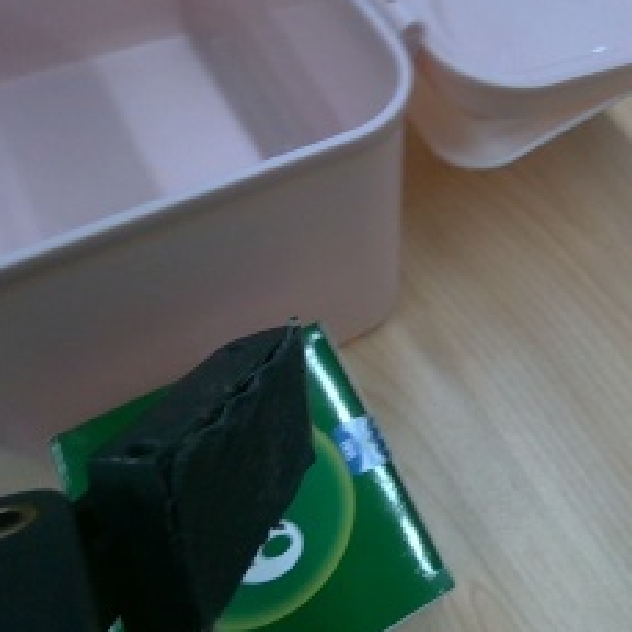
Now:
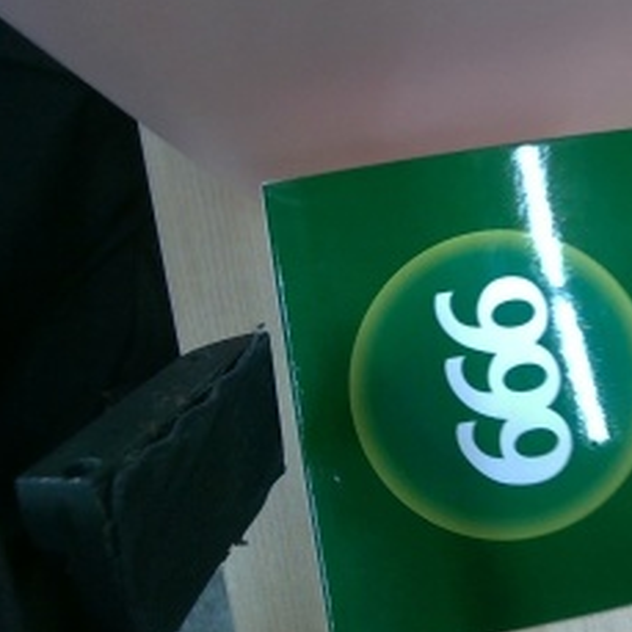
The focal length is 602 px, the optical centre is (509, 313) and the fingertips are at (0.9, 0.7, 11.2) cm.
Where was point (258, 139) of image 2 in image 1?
[41, 415]
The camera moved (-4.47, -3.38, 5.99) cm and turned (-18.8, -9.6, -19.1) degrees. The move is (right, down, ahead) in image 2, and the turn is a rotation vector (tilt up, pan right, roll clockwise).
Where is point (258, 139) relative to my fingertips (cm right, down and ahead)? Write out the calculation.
Same point in image 1: (41, 415)
Lens distortion: too large to triangulate
Estimated depth ≈ 13.4 cm
Right of the camera = (x − centre x) × depth / focal length = (258 − 509) × 13.4 / 602 = -5.6 cm
Down from the camera = (y − centre y) × depth / focal length = (139 − 313) × 13.4 / 602 = -3.9 cm
Offset = (right, down, depth) − fingertips = (-5.6, -3.9, 13.4) − (0.9, 0.7, 11.2) = (-6.5, -4.6, 2.2) cm
Between the fingers? no
